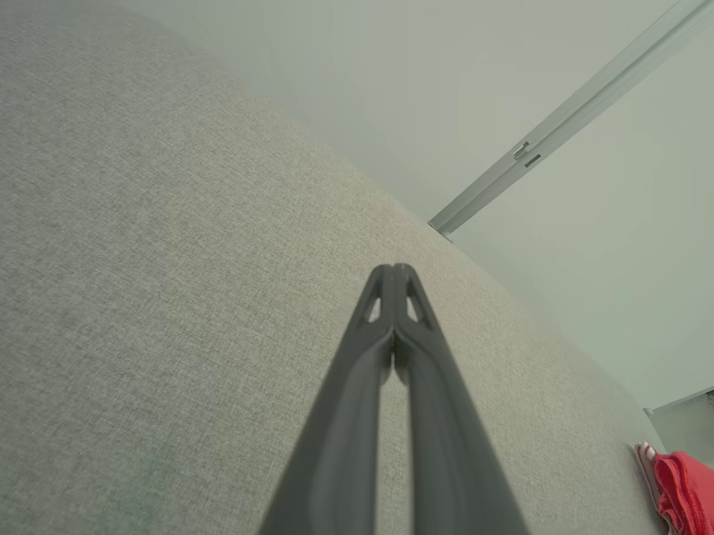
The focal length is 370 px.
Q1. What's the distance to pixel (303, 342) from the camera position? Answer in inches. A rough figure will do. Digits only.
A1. 9

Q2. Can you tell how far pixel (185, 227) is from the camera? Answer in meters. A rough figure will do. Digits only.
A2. 0.24

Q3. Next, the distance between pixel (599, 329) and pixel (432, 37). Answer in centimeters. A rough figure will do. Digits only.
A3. 84

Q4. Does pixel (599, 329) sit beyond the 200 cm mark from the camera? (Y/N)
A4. N

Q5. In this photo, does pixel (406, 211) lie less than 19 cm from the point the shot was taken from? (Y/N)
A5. N

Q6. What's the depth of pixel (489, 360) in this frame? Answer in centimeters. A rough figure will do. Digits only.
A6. 36

